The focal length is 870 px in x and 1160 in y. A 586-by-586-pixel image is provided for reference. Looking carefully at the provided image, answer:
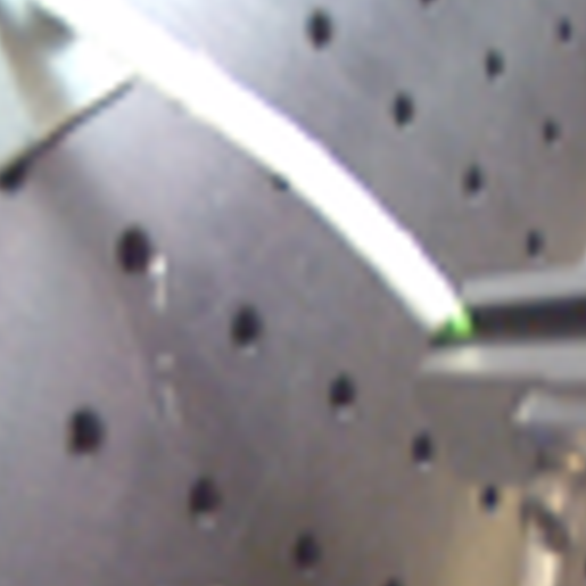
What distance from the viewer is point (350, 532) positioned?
174 millimetres

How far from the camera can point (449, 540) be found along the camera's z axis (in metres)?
0.19

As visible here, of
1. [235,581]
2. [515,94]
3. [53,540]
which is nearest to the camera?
[53,540]

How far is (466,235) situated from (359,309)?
37 millimetres

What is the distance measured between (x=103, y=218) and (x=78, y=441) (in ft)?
0.10

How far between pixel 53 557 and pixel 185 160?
0.186 feet

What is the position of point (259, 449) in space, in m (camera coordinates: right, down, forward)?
(-0.006, 0.022, 0.161)

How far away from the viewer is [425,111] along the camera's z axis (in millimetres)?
192

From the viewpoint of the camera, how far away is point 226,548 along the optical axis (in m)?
0.16

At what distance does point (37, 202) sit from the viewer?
0.14 metres

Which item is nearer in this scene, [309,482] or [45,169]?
[45,169]

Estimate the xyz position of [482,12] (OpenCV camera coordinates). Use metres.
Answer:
(0.047, -0.052, 0.207)

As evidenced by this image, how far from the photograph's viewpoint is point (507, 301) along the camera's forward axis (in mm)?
134

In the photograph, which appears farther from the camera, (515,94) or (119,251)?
(515,94)

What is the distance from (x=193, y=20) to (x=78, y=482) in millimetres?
66

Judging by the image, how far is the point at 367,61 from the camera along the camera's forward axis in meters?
0.18

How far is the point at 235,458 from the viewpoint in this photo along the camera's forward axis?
0.517 feet

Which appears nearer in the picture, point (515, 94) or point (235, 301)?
point (235, 301)

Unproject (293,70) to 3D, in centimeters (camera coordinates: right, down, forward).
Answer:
(0.0, -3.3, 16.9)

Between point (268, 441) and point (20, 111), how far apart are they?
75mm

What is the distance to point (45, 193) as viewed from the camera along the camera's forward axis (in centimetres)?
13.7

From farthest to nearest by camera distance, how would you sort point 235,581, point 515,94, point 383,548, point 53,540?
point 515,94, point 383,548, point 235,581, point 53,540

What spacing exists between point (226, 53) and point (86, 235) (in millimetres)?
39
